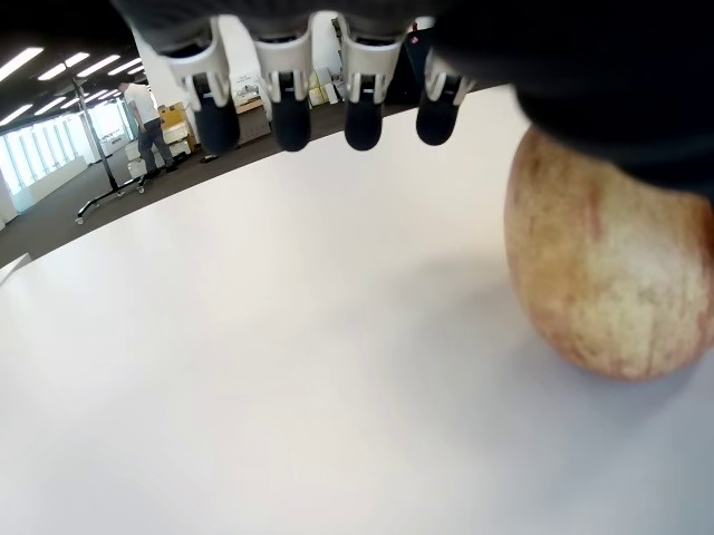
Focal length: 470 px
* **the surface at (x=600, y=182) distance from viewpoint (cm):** 8.2
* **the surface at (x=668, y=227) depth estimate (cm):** 7.5
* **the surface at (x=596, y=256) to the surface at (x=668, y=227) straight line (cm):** 1.8
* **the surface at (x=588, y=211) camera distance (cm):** 8.4
